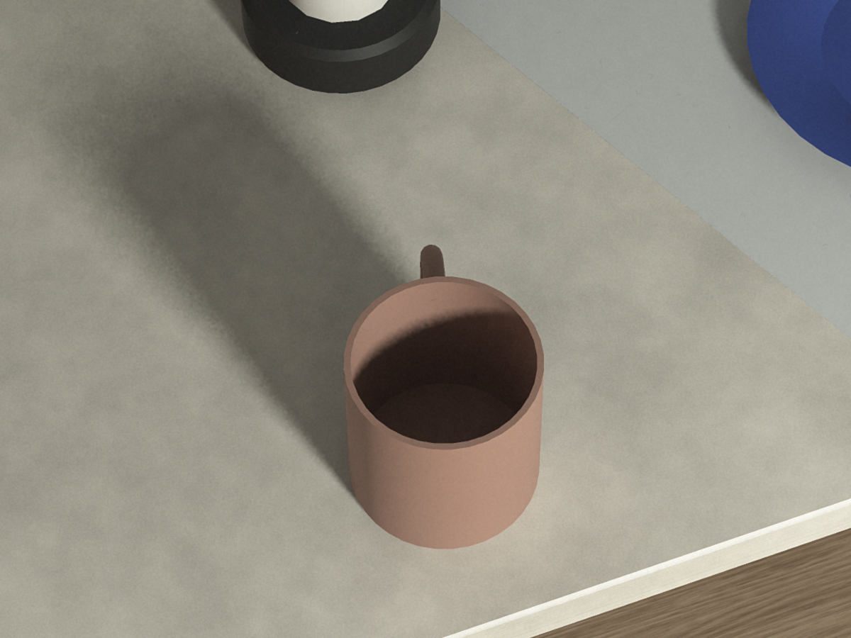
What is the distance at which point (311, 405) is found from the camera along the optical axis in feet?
5.061

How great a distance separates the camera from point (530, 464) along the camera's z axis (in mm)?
1482

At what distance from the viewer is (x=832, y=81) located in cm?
162.8

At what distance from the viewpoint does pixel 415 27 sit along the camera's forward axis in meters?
1.612

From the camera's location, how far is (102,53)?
1646 millimetres

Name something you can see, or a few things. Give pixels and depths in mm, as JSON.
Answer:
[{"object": "mug", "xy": [444, 392], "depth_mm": 1541}]

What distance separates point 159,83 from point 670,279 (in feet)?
0.900

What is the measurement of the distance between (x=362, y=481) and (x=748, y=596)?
1.047 meters

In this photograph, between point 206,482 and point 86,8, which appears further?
point 86,8

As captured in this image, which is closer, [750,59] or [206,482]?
[206,482]

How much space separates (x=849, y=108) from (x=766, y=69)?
4.5cm

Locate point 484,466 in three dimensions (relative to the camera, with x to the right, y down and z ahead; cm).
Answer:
(2.6, 6.5, 144.3)

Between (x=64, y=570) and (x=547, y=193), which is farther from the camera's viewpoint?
(x=547, y=193)

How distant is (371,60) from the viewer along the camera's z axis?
1608 millimetres

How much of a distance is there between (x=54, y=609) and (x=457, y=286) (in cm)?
23.3

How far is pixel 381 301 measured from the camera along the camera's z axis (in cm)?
146.1

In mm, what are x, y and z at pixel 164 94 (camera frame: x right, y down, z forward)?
(-129, -111, 1633)

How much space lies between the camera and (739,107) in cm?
162.6
